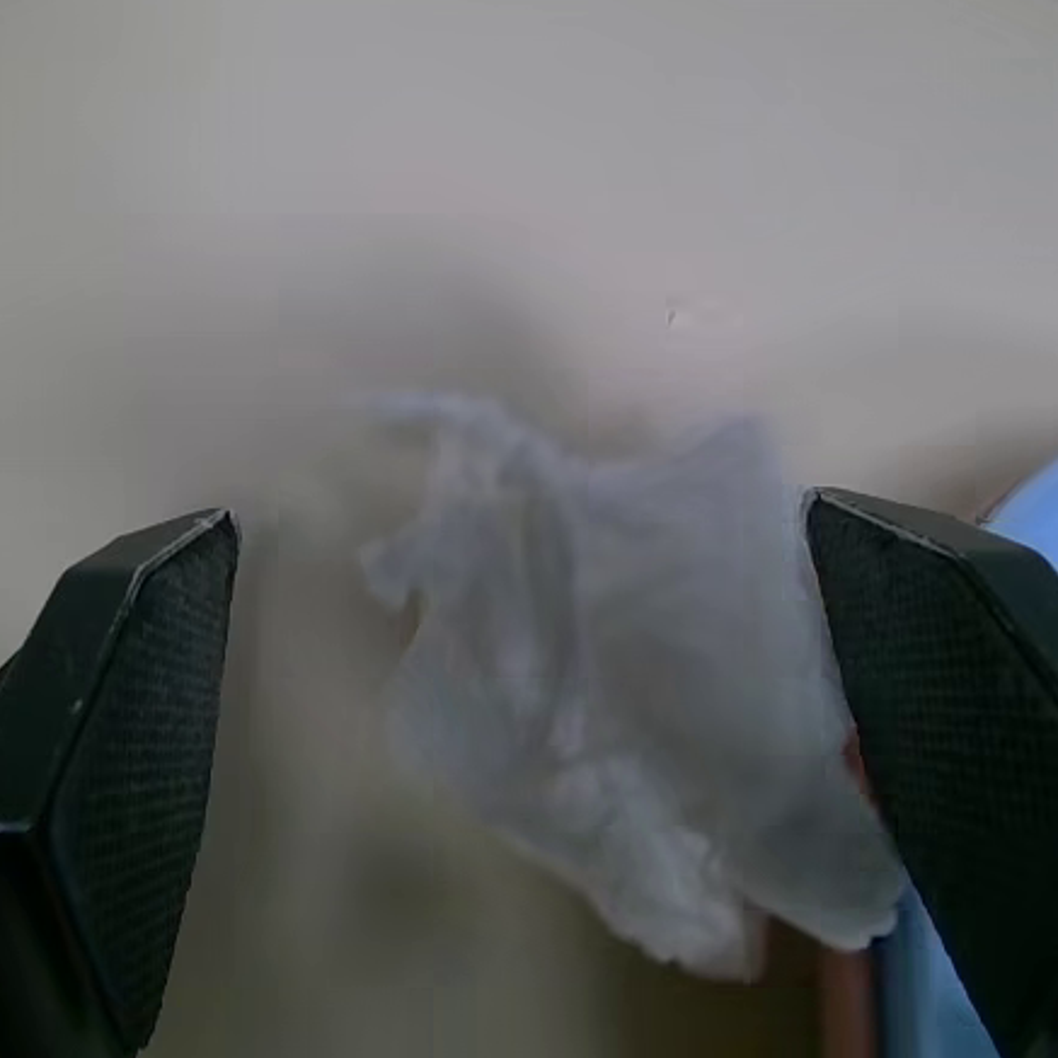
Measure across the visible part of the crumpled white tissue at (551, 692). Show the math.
Physical span ≈ 4.5 cm
Endpoints: (397, 735), (822, 619)
Span in pixels = √((822 − 397)² + (735 − 619)²) = 441 px
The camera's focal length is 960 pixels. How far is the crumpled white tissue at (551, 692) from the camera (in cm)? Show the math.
Distance from the camera = focal length × physical span ÷ span in pixels = 960 × 4.5 ÷ 441 = 9.8 cm
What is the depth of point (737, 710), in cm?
9.2
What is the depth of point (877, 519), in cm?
8.5
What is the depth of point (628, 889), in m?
0.089
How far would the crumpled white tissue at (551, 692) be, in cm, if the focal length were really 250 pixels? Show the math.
Distance from the camera = focal length × physical span ÷ span in pixels = 250 × 4.5 ÷ 441 = 2.6 cm
